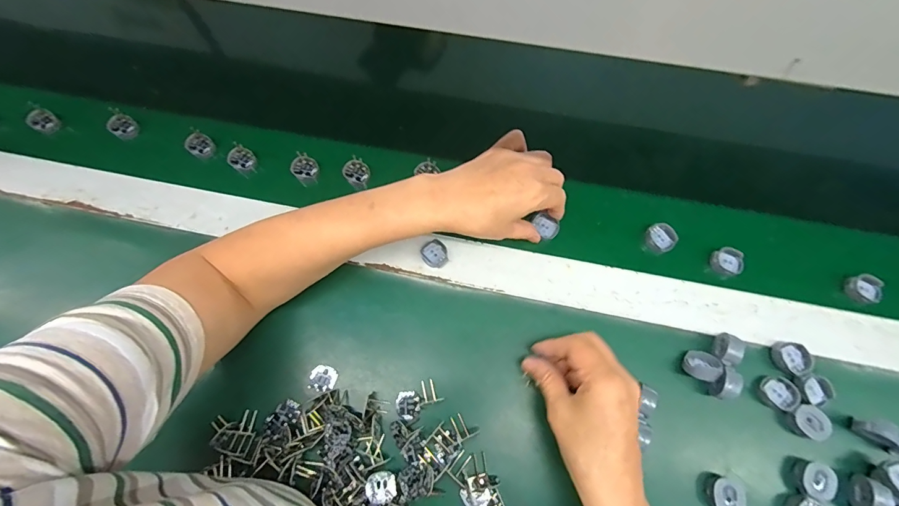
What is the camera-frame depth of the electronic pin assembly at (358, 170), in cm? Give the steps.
Edges: (343, 166), (367, 187)
Actual span parallel to the image plane: about 3.6 cm
Span in the image = sqrt((367 - 343)^2 + (187 - 166)^2) = 32 px
Focal length: about 400 px
Depth = focal length * actual span / span in the image = 400 * 3.6 / 32 = 45.0 cm
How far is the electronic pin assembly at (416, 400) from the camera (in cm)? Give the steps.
Edges: (396, 412), (435, 388)
Actual span parallel to the image plane: about 4.2 cm
Span in the image = sqrt((435 - 396)^2 + (412 - 388)^2) = 46 px
Depth = focal length * actual span / span in the image = 400 * 4.2 / 46 = 36.5 cm
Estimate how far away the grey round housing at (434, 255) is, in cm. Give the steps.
Edges: (434, 238), (434, 268)
Actual span parallel to the image plane: about 3.0 cm
Span in the image = 268 - 238 = 30 px
Depth = focal length * actual span / span in the image = 400 * 3.0 / 30 = 40.0 cm
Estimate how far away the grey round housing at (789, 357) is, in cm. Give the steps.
Edges: (770, 358), (812, 358)
Actual span parallel to the image plane: about 3.9 cm
Span in the image = 812 - 770 = 42 px
Depth = focal length * actual span / span in the image = 400 * 3.9 / 42 = 37.1 cm
